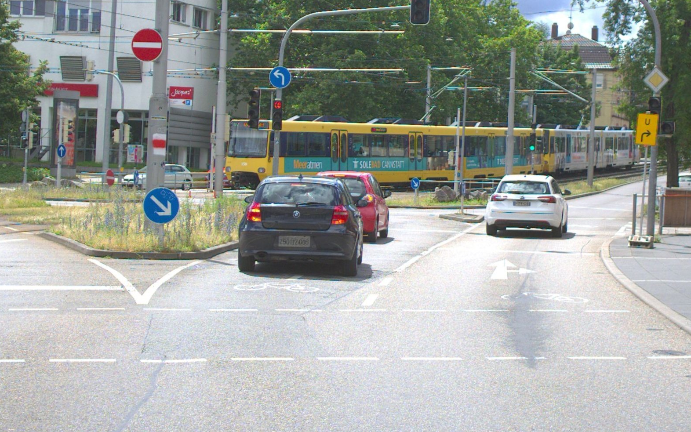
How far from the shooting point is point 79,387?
10517 millimetres

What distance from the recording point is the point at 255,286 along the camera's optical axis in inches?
749

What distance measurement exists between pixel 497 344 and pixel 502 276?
8729mm

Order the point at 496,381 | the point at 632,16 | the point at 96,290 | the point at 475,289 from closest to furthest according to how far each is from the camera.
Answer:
1. the point at 496,381
2. the point at 96,290
3. the point at 475,289
4. the point at 632,16

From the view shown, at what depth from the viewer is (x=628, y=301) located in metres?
18.4

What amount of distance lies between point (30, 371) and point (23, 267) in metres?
10.3

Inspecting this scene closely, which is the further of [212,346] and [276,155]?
[276,155]

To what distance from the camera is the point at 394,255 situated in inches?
1057

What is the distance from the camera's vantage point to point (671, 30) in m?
57.4

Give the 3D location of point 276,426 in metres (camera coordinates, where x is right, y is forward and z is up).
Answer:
(-0.41, 9.02, -1.25)

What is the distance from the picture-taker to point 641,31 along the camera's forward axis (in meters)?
62.0

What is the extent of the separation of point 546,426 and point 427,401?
1122 mm

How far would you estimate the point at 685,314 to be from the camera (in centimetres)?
1666

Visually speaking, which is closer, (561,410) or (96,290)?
(561,410)

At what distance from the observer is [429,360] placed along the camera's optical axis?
12282 mm

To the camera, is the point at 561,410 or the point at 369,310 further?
the point at 369,310

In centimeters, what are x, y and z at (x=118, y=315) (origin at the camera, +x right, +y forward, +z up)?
(-228, 1514, -99)

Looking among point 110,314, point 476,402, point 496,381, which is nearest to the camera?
point 476,402

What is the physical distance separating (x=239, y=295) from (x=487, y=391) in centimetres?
760

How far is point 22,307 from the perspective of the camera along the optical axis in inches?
626

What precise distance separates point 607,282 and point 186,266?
20.1 ft

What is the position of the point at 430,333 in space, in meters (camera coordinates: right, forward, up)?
(0.81, 14.37, -1.11)

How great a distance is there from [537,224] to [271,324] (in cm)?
2221
